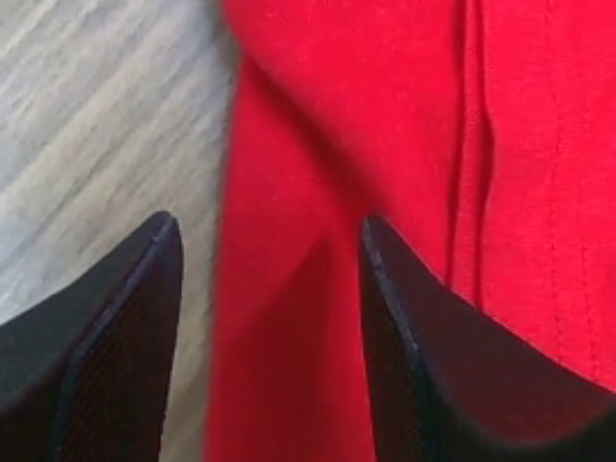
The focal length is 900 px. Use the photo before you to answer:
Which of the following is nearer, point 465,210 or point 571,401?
point 571,401

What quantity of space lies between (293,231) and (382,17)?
41 mm

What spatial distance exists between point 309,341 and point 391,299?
58 millimetres

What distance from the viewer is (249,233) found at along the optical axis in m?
0.16

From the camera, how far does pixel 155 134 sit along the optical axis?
0.531 ft

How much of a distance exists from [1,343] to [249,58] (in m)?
0.08

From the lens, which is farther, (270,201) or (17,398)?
(270,201)

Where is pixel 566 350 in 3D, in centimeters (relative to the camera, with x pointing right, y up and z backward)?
(4.7, -2.1, -16.7)

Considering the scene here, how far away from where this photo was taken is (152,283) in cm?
12.0

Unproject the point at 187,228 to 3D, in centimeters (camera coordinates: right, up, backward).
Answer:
(-2.2, 0.1, -16.4)

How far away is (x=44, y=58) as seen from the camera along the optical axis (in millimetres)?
158

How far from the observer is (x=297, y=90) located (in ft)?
0.51

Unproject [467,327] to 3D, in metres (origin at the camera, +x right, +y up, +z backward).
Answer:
(0.017, -0.010, -0.098)

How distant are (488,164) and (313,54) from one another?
0.04 m

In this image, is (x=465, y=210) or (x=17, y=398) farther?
(x=465, y=210)

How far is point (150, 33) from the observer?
0.16 m

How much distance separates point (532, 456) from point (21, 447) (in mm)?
40

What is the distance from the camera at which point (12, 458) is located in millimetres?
67

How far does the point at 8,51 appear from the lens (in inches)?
6.18

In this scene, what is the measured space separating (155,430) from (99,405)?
0.104 ft

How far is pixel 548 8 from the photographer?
0.534 ft
